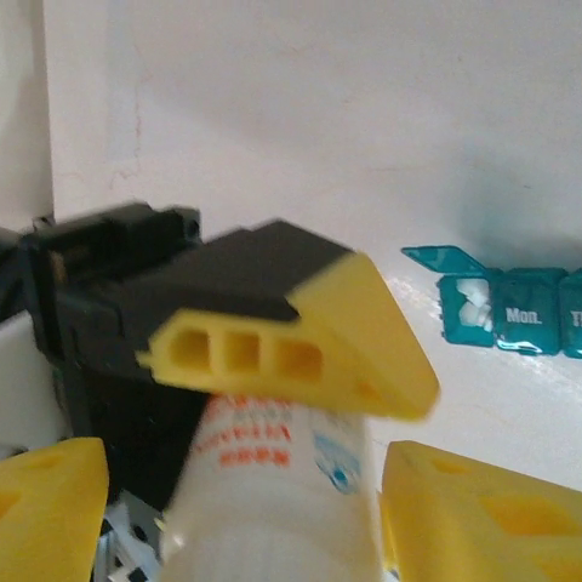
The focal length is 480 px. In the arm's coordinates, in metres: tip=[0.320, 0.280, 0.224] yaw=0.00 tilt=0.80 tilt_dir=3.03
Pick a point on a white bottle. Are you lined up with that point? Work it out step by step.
White bottle: pixel (269, 508)
Spot straight below the gripper: (245, 461)
Error right in the picture ≈ 0.012 m
Error up in the picture ≈ 0.002 m
Picture right, in the arm's axes = (cos(yaw), sin(yaw)) = (cos(0.00), sin(0.00)) = (1.000, 0.000)
Picture up, in the arm's axes = (-sin(yaw), cos(yaw)) = (0.000, 1.000)
Move = error right × picture right + error up × picture up = 0.012 × (1.000, 0.000) + 0.002 × (0.000, 1.000) = (0.012, 0.002) m
New position = tip + move = (0.320, 0.280) + (0.012, 0.002) = (0.332, 0.282) m
Length of the move = √(0.012² + 0.002²) = 0.012 m
Lined up (within 0.02 m)? 0.012 < 0.02, so yes
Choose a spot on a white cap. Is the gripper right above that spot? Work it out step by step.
White cap: pixel (245, 552)
Spot straight below the gripper: (245, 461)
Error right in the picture ≈ 0.014 m
Error up in the picture ≈ 0.000 m
Picture right, in the arm's axes = (cos(yaw), sin(yaw)) = (cos(0.00), sin(0.00)) = (1.000, 0.000)
Picture up, in the arm's axes = (-sin(yaw), cos(yaw)) = (0.000, 1.000)
Move = error right × picture right + error up × picture up = 0.014 × (1.000, 0.000) + 0.000 × (0.000, 1.000) = (0.014, 0.000) m
New position = tip + move = (0.320, 0.280) + (0.014, 0.000) = (0.334, 0.280) m
Length of the move = √(0.014² + 0.000²) = 0.014 m
Lined up (within 0.02 m)? 0.014 < 0.02, so yes
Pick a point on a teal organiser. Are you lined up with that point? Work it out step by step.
Teal organiser: pixel (528, 312)
Spot straight below the gripper: (245, 461)
Error right in the picture ≈ 0.000 m
Error up in the picture ≈ -0.026 m (as if seen from straight overhead; perspective puts the point's pixel above the landing spot)
Picture right, in the arm's axes = (cos(yaw), sin(yaw)) = (cos(0.00), sin(0.00)) = (1.000, 0.000)
Picture up, in the arm's axes = (-sin(yaw), cos(yaw)) = (0.000, 1.000)
Move = error right × picture right + error up × picture up = 0.000 × (1.000, 0.000) + (-0.026) × (0.000, 1.000) = (0.000, -0.026) m
New position = tip + move = (0.320, 0.280) + (0.000, -0.026) = (0.320, 0.254) m
Length of the move = √(0.000² + (-0.026)²) = 0.026 m
Lined up (within 0.02 m)? 0.026 ≥ 0.02, so no
